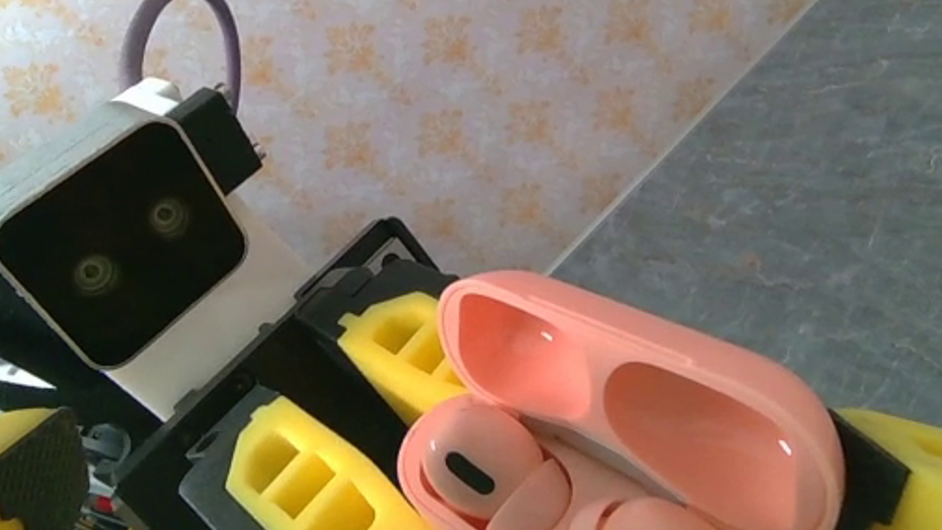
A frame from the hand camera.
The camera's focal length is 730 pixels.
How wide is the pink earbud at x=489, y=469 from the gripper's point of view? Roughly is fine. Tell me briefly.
Roughly 20 millimetres.
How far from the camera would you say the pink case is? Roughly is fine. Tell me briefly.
Maybe 92 millimetres.
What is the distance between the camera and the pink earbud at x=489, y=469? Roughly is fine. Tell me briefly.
Close to 99 millimetres.
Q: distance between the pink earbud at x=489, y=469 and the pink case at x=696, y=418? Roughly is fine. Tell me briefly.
Roughly 28 millimetres in a straight line.
